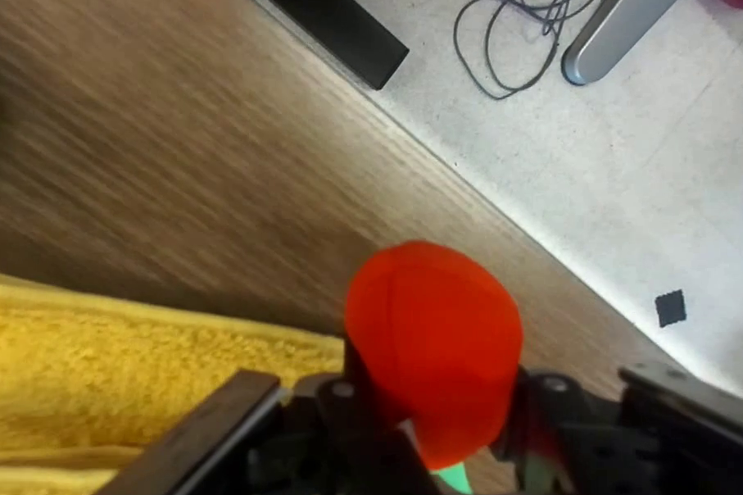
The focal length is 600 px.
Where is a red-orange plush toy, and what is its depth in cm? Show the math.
Position in the image: (435, 324)
Edges: (371, 381), (517, 309)
Size in pixels = sqrt((517 - 371)**2 + (381 - 309)**2) = 163 px
True size ~ 3.8 cm
Depth = focal length * true size / size in pixels = 600 * 3.8 / 163 = 14.0 cm
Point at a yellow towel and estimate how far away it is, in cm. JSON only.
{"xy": [15, 365], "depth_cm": 17.2}
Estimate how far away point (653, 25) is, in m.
0.881
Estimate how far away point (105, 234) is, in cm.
17.0
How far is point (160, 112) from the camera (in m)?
0.164
